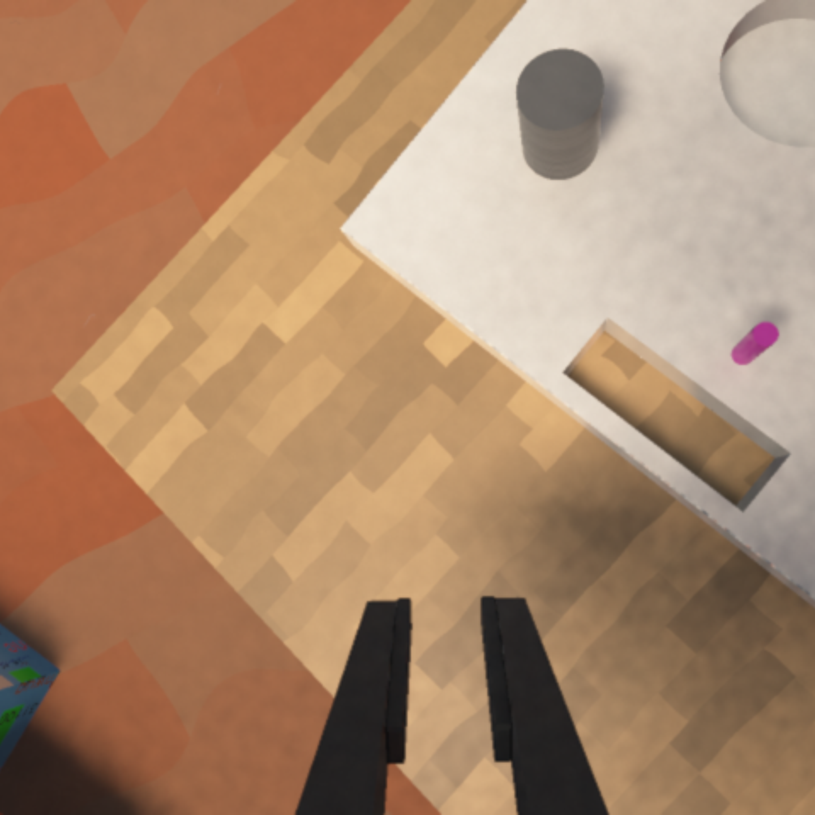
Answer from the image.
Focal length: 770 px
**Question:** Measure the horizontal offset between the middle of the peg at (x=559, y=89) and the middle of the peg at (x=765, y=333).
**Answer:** approx. 7.4 cm

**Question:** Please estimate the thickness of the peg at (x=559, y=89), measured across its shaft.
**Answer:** approx. 2.1 cm

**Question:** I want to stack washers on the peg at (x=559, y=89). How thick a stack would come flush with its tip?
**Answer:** approx. 2.8 cm

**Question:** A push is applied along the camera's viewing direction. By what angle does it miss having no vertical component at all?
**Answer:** approx. 76°

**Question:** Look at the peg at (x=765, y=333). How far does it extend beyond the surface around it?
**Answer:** approx. 2.3 cm

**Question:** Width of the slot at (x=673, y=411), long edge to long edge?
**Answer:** approx. 1.9 cm

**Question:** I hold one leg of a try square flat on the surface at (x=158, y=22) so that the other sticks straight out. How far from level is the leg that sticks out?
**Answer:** approx. 90°

